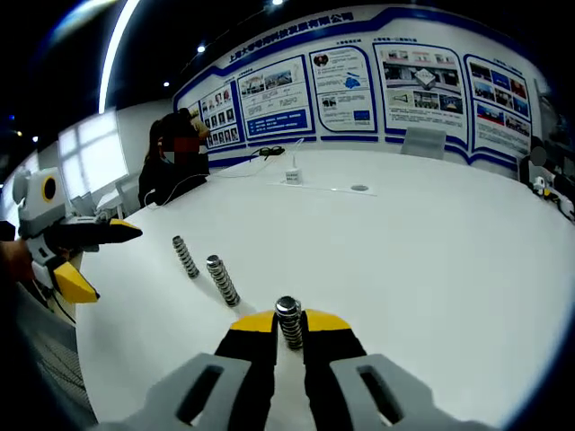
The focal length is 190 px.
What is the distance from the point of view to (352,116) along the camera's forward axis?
1790 millimetres

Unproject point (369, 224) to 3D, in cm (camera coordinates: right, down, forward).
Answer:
(12.2, 0.3, 27.4)

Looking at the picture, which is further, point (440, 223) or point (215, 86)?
point (215, 86)

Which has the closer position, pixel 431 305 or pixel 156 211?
pixel 431 305

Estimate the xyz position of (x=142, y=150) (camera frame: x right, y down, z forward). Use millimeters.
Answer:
(-3455, -1668, 3153)

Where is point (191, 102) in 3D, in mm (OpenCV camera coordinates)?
(-2105, -2536, 3021)

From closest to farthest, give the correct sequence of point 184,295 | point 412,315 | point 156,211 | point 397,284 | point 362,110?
point 412,315 < point 397,284 < point 184,295 < point 156,211 < point 362,110

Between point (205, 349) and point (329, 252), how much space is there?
0.580 ft

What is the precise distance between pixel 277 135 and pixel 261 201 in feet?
7.800

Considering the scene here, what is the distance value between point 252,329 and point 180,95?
5002mm

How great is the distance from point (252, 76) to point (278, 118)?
83.1 cm

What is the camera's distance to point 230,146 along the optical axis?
10.138 feet

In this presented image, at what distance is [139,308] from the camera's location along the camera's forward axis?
0.162 meters

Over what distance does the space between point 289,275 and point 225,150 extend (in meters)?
3.539

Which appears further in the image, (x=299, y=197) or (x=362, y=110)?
(x=362, y=110)

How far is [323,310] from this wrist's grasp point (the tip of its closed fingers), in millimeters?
44

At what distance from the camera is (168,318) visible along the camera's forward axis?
15.4cm

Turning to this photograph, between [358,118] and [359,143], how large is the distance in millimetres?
286

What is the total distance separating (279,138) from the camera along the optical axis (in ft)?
8.121

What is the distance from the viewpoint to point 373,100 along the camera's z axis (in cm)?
156.0

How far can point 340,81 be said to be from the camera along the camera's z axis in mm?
1619

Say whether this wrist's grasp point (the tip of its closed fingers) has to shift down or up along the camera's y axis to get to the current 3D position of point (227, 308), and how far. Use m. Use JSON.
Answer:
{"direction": "down", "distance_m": 0.025}

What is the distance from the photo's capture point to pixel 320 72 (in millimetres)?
1666

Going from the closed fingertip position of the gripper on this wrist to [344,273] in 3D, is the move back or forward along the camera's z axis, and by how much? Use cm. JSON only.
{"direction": "forward", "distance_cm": 6.8}

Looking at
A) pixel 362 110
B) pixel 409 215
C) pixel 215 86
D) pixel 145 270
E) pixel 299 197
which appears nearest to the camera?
pixel 145 270

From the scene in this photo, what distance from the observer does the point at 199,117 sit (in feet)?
10.246

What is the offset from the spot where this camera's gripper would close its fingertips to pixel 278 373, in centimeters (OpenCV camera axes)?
(-1.3, 5.1, -1.9)
